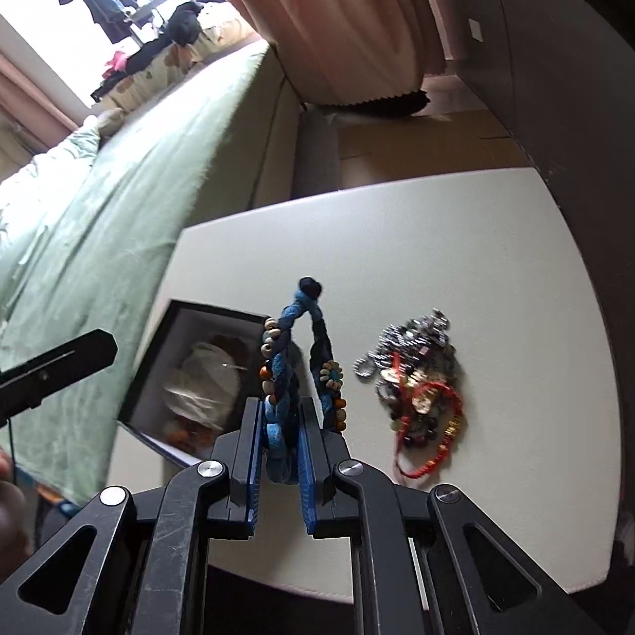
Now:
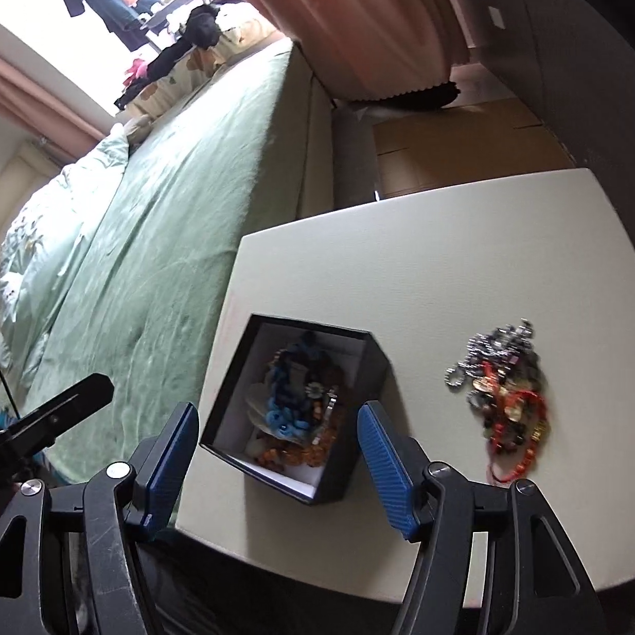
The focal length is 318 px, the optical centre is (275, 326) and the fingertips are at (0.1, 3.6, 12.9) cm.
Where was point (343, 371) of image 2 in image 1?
[255, 358]
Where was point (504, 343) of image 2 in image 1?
[415, 333]
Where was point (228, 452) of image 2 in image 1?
[143, 430]
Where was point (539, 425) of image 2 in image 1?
[454, 420]
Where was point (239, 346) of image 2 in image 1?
[158, 330]
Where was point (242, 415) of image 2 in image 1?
[158, 396]
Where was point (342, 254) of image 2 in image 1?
[269, 247]
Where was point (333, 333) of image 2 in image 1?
[247, 320]
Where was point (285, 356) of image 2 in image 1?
[203, 343]
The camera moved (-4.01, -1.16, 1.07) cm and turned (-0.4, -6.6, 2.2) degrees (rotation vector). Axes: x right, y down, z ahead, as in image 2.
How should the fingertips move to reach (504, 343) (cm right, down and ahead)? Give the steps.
Match in image 1: (415, 333)
Lens distortion: too large to triangulate
Depth by eye: about 17.5 cm
Right of the camera: about 15.6 cm
Down from the camera: about 1.1 cm
Offset = (right, down, depth) - fingertips = (15.6, 1.1, 17.5) - (0.1, 3.6, 12.9) = (15.5, -2.5, 4.6) cm
Between the fingers? no
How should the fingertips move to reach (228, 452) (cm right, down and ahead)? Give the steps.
Match in image 1: (143, 430)
Lens distortion: too large to triangulate
Depth by eye: about 23.9 cm
Right of the camera: about -3.8 cm
Down from the camera: about 10.1 cm
Offset = (right, down, depth) - fingertips = (-3.8, 10.1, 23.9) - (0.1, 3.6, 12.9) = (-3.9, 6.5, 11.0) cm
Between the fingers? no
